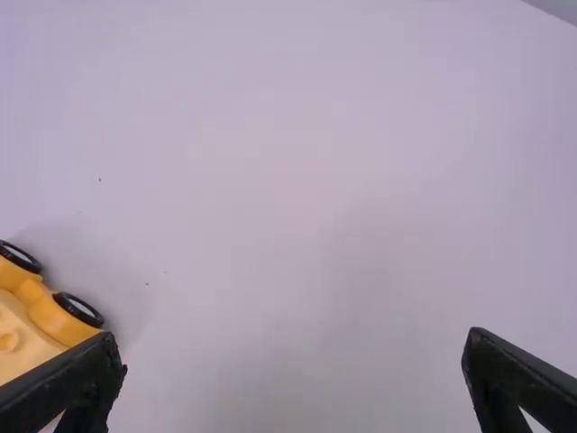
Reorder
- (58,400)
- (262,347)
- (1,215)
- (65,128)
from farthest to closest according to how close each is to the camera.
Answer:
1. (65,128)
2. (1,215)
3. (262,347)
4. (58,400)

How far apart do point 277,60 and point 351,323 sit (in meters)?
0.19

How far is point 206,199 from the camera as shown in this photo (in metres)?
0.21

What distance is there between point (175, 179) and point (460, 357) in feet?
0.63

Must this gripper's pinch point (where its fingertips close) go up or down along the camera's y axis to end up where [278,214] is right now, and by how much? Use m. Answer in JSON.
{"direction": "up", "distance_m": 0.039}

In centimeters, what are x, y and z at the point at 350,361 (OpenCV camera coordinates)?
(3.2, 7.3, 18.4)

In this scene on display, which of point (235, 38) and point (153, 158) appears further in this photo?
point (235, 38)

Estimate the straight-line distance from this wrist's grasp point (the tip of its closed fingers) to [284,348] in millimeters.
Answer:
96

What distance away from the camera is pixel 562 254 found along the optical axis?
20.9cm

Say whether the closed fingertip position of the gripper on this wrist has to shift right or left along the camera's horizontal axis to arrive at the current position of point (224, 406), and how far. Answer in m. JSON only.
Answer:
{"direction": "left", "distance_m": 0.033}

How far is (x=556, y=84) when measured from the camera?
257 millimetres

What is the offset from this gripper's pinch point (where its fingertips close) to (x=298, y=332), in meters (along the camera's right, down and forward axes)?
(0.004, 0.025, 0.094)

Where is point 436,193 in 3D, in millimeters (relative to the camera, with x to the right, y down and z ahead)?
(92, -17, 221)

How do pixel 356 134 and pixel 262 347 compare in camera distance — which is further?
pixel 356 134

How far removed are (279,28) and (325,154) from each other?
0.382 ft

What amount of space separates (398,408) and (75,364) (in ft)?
0.51

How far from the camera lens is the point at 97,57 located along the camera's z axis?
0.25 m

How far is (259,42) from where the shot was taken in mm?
263

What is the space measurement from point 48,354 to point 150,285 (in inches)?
2.22

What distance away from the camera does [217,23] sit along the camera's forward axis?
26.9 centimetres

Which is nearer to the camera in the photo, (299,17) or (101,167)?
(101,167)

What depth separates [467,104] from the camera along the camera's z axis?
248 millimetres

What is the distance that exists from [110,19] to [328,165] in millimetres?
205

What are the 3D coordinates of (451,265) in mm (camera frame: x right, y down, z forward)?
(94, 26, 204)

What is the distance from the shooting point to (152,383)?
178 millimetres

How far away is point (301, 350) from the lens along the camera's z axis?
0.18 m

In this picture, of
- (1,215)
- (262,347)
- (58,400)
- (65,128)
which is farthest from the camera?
(65,128)
